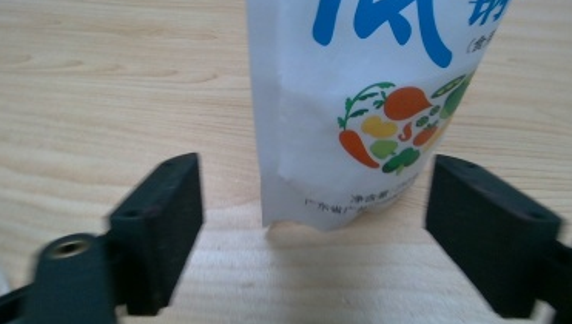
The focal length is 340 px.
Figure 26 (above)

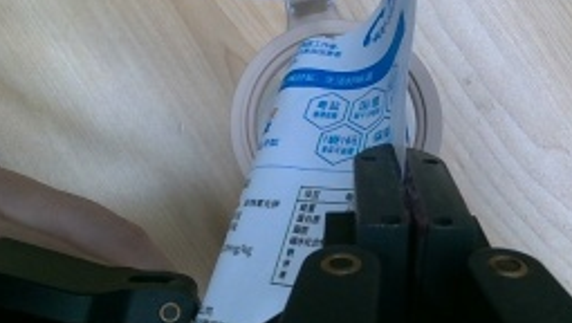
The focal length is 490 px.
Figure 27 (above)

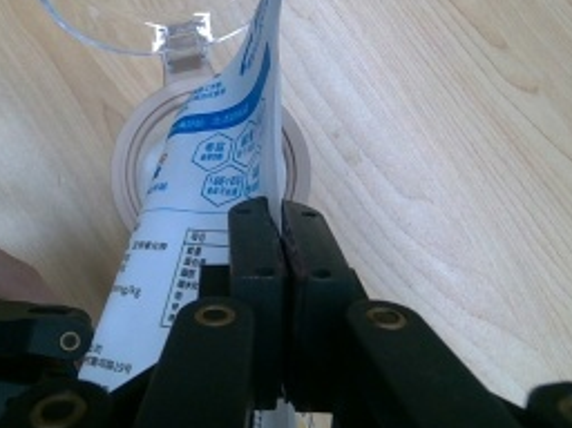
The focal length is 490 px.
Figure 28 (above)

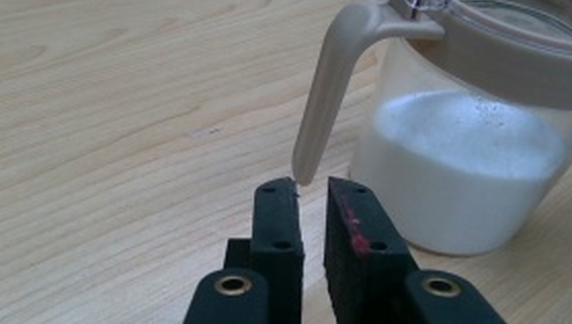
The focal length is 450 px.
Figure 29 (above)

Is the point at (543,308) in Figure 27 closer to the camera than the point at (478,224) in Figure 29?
yes
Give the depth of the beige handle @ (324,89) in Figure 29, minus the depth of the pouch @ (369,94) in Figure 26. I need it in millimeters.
46 millimetres
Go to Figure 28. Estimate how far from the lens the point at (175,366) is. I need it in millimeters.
61 millimetres
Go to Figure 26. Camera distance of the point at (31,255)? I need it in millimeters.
158 millimetres
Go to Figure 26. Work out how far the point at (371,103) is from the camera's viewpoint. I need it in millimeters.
106 millimetres
